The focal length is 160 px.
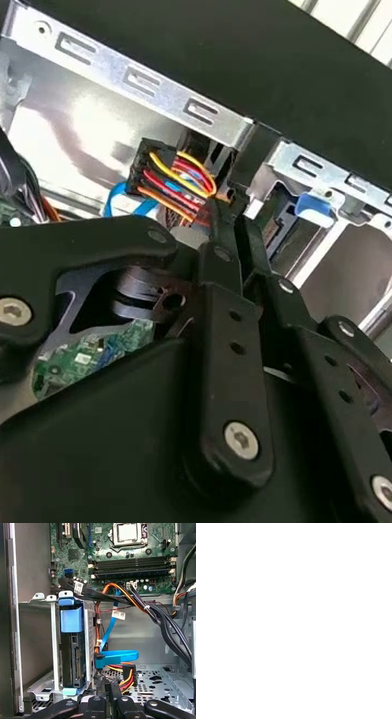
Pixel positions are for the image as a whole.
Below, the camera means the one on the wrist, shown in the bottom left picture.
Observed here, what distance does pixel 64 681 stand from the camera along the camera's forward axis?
0.644ft

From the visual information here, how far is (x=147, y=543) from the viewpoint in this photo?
0.310m

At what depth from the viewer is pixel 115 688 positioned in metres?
0.137

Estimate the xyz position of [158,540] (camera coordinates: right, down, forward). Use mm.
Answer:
(114, -152, 309)

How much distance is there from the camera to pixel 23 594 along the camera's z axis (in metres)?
0.242

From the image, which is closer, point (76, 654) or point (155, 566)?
point (76, 654)

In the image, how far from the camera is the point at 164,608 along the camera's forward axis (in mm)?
317

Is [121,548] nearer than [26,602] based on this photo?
No

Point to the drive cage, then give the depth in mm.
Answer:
(55,645), 196 mm

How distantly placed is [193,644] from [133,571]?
7.40 inches

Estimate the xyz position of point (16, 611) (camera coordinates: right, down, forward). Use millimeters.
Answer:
(-94, -11, 188)

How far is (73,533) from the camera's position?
26.3 cm

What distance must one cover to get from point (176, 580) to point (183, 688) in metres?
0.186

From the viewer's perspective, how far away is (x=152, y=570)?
0.922ft

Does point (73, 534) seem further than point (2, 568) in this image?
Yes

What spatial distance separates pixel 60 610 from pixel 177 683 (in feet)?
0.700

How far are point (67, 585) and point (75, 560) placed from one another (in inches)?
3.35

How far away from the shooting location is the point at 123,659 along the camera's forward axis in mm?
209
